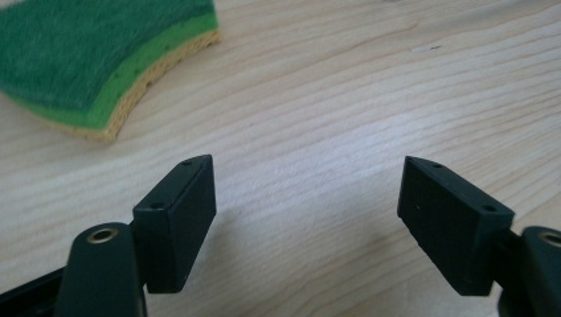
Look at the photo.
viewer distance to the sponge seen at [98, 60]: 117 mm.
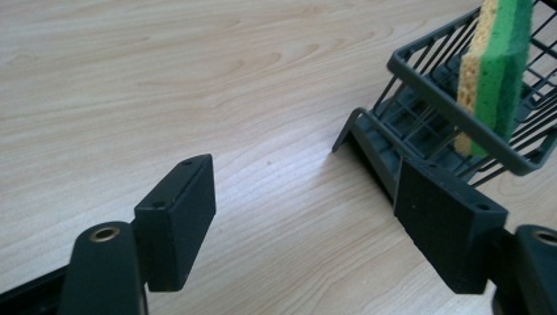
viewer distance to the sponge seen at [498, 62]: 155 mm.
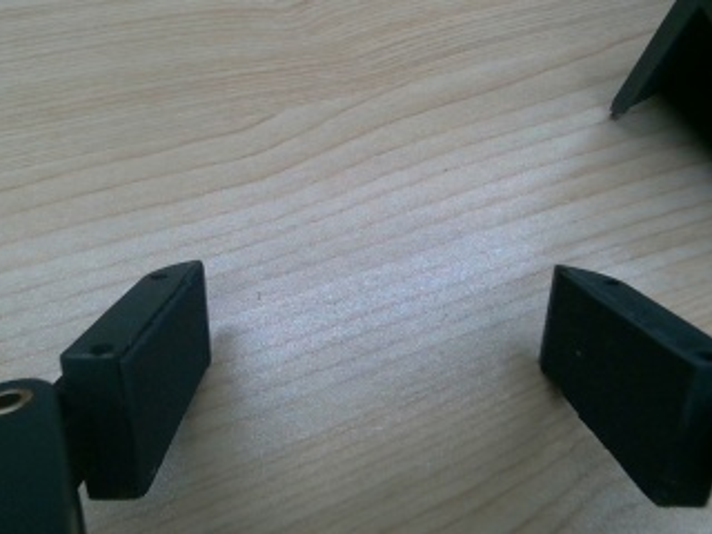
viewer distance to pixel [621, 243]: 123 mm.
